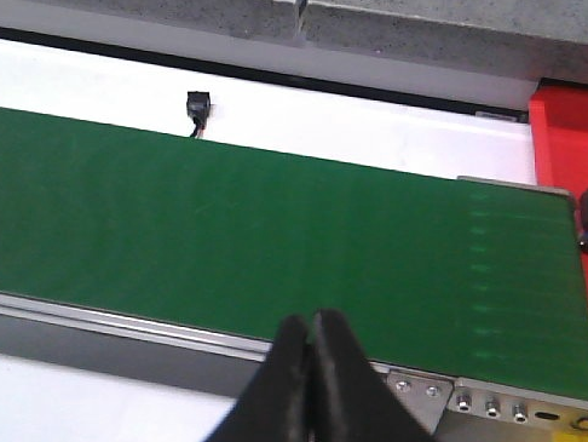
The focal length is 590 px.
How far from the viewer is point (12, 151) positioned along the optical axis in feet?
1.345

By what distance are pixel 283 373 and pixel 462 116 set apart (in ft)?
1.684

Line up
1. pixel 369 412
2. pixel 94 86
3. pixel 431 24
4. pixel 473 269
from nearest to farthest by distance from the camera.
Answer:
pixel 369 412 < pixel 473 269 < pixel 431 24 < pixel 94 86

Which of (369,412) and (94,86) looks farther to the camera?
(94,86)

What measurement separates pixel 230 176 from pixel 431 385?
0.184 m

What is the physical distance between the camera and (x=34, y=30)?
0.618 meters

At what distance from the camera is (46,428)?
0.356 meters

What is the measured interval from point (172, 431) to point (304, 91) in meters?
0.345

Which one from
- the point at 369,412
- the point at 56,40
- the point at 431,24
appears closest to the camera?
the point at 369,412

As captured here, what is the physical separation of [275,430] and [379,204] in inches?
12.48

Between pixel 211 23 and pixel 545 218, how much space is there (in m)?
0.342

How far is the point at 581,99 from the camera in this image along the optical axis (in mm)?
524

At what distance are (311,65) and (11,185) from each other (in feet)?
0.975

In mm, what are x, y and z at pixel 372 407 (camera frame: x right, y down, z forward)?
(10, 25, 80)

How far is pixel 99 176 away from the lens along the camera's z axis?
39.6 centimetres

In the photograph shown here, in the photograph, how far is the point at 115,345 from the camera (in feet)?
1.144

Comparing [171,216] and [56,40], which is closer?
[171,216]

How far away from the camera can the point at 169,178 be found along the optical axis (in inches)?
15.59

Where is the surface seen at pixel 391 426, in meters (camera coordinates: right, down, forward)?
(0.012, 0.025, 0.075)

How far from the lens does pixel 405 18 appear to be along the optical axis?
500 mm

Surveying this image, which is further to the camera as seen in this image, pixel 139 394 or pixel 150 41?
pixel 150 41

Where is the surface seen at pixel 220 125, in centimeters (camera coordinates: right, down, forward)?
(-6.7, -8.7, 54.3)

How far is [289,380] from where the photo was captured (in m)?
0.087
